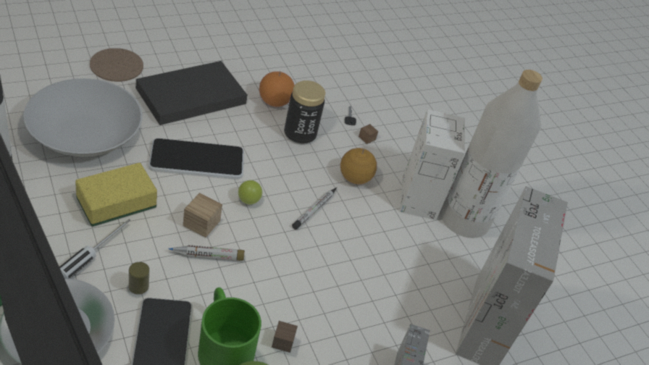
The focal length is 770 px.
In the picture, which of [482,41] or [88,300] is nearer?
[88,300]

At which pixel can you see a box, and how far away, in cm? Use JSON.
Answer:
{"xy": [432, 164], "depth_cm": 122.0}

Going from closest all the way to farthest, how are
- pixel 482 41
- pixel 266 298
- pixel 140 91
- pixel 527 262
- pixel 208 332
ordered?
pixel 527 262 < pixel 208 332 < pixel 266 298 < pixel 140 91 < pixel 482 41

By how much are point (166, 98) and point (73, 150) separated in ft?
0.635

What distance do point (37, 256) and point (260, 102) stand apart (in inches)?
37.37

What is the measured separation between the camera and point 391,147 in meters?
1.417

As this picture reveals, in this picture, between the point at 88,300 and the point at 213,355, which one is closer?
the point at 213,355

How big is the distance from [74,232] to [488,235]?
671 mm

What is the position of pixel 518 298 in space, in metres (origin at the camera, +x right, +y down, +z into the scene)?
(0.254, 0.151, 1.002)

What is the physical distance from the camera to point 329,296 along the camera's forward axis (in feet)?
3.780

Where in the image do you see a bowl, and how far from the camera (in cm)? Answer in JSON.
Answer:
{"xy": [82, 116], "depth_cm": 131.9}

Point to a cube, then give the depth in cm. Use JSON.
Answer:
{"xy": [284, 336], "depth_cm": 105.6}

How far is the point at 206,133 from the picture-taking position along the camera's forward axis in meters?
1.352

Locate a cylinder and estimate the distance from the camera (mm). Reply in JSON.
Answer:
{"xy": [139, 277], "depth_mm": 1065}

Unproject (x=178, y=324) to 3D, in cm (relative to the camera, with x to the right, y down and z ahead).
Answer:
(-20.2, 19.6, 106.2)

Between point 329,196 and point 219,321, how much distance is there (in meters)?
0.325

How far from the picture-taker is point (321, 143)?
54.70 inches

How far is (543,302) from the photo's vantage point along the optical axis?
122.2cm

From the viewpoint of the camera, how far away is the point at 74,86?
132.4 centimetres

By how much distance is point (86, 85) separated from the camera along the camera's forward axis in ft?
4.364

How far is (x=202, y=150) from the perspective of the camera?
1308 mm
